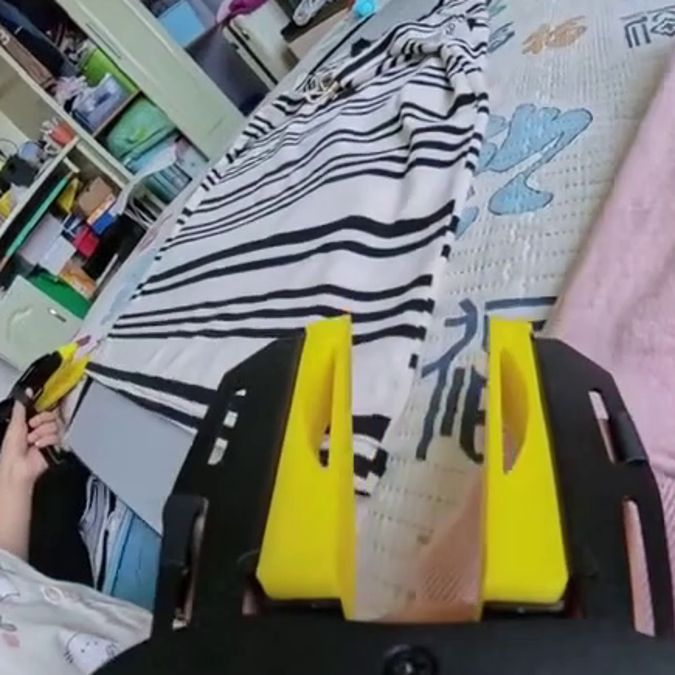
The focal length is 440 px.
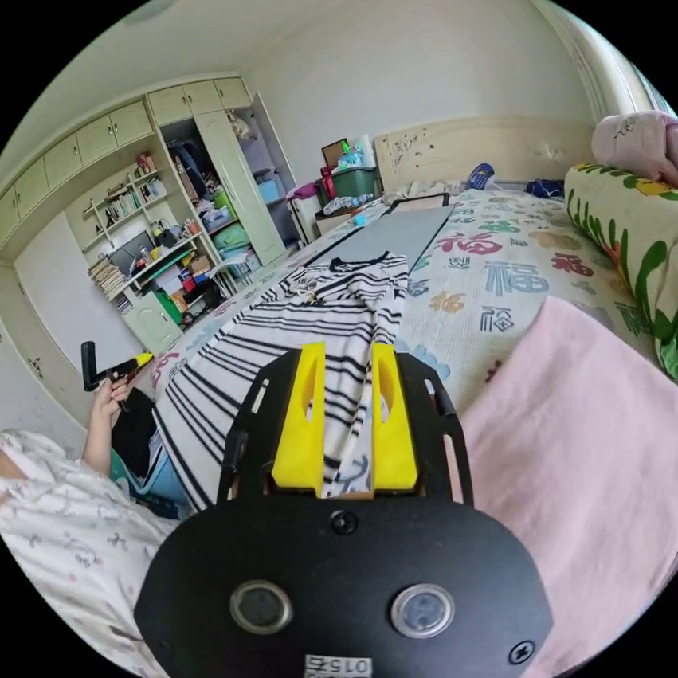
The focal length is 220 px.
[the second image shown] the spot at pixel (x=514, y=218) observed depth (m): 0.70
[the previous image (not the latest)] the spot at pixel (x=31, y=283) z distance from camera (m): 2.21
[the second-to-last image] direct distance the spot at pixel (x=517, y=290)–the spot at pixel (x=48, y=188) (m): 2.79
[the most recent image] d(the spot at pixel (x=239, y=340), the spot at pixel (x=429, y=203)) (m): 1.41
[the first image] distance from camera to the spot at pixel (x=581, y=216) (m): 0.19
